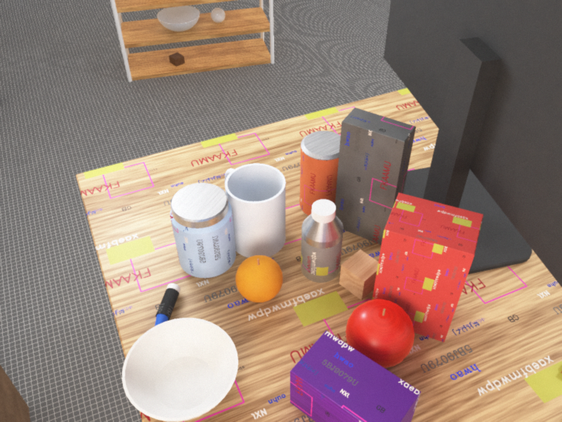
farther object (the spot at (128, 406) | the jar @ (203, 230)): the spot at (128, 406)
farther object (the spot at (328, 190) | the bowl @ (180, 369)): the spot at (328, 190)
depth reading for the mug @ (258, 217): 733 mm
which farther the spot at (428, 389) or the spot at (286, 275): the spot at (286, 275)
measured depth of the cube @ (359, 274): 716 mm
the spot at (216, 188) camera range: 730 mm
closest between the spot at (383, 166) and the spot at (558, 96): the spot at (558, 96)
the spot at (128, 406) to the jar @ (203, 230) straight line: 767 mm
